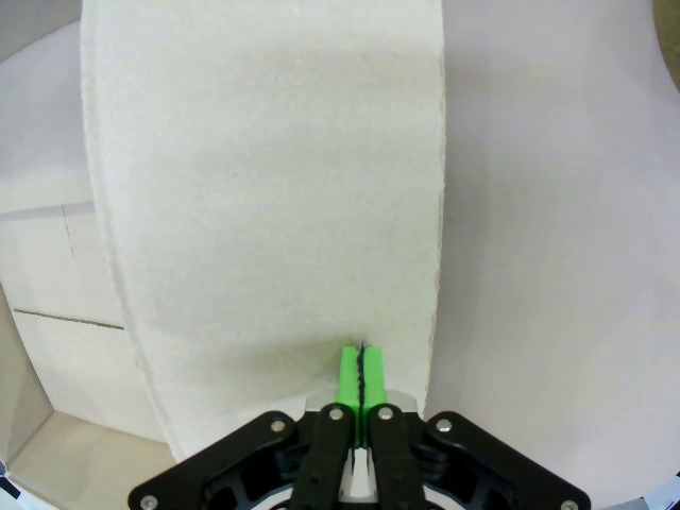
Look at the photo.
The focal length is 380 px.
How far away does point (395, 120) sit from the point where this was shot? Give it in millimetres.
115 millimetres.
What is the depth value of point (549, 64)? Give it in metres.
0.157 metres.
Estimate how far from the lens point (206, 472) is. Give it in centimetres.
8.0 centimetres.
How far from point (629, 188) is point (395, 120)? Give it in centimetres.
16.3 centimetres.
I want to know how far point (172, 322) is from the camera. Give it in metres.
0.129 metres.
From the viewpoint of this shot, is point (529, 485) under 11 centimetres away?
Yes.
